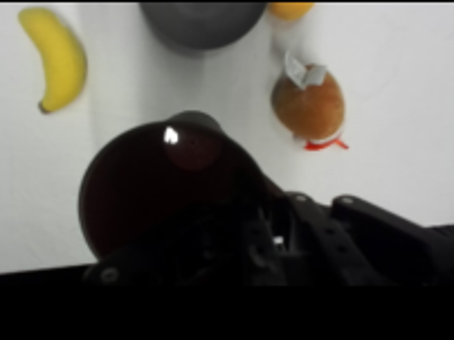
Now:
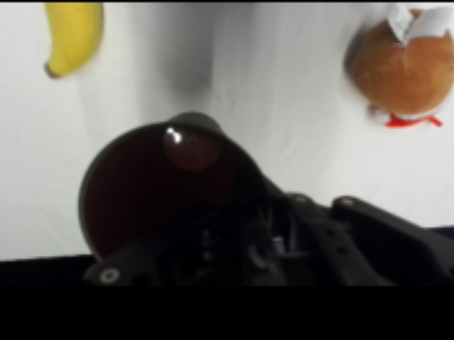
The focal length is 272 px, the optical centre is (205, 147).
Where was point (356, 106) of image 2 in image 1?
[283, 135]
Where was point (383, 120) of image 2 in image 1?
[302, 145]
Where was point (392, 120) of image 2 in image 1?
[308, 144]
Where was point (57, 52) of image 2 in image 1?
[49, 94]
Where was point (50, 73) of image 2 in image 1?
[42, 109]
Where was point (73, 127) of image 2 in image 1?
[58, 152]
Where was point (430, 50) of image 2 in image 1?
[319, 94]
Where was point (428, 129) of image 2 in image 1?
[338, 151]
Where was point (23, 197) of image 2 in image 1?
[10, 213]
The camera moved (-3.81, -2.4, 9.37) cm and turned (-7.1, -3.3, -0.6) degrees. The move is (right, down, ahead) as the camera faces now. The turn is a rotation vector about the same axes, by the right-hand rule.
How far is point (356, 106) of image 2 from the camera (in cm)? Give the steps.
In image 1: (283, 135)
Lens distortion: small
Corrected for the turn = (283, 135) rotated by (7.1, 3.3, 0.6) degrees = (302, 101)
Parallax in x = 302 - 356 = -54 px
Pixels from centre = 302 - 205 = 97 px
Depth = (focal length * move right - pixels from centre * move ahead) / parallax = (272 * (-3.81) - 97 * 9.37) / (-54) = (-1036.32 - 908.89) / (-54) = -1945.21 / (-54) = 36.0 cm
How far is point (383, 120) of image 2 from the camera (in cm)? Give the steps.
In image 1: (302, 145)
Lens distortion: small
Corrected for the turn = (302, 145) rotated by (7.1, 3.3, 0.6) degrees = (321, 112)
Parallax in x = 321 - 383 = -62 px
Pixels from centre = 321 - 205 = 116 px
Depth = (focal length * move right - pixels from centre * move ahead) / parallax = (272 * (-3.81) - 116 * 9.37) / (-62) = (-1036.32 - 1086.92) / (-62) = -2123.24 / (-62) = 34.2 cm
